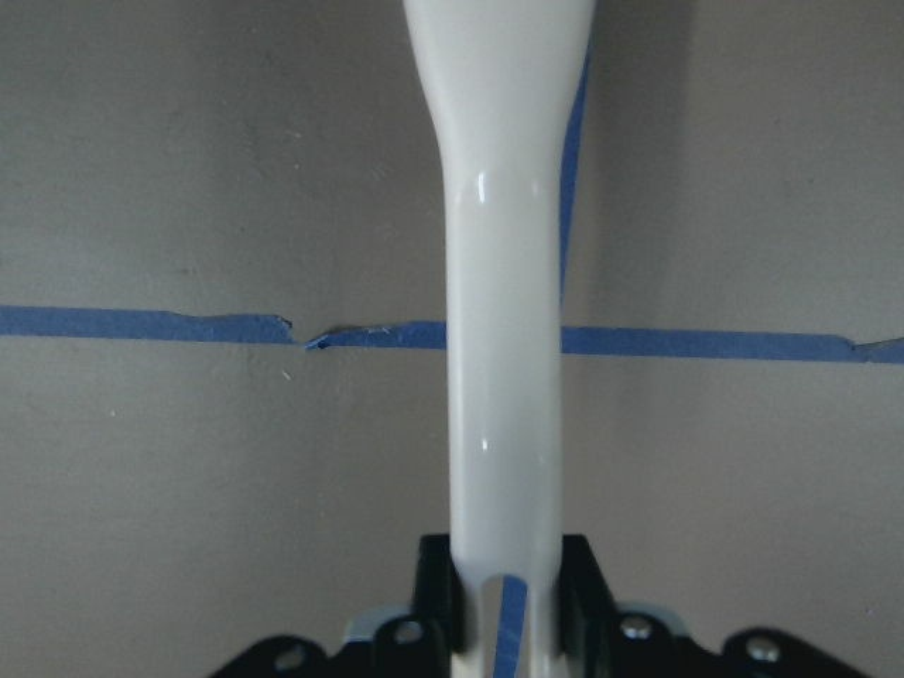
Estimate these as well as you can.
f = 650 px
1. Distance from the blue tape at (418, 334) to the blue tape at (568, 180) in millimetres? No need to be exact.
Estimated: 68 mm.
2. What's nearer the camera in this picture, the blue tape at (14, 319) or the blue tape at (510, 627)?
The blue tape at (14, 319), I think.
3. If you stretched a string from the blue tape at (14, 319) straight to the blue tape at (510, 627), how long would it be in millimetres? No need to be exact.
~204 mm
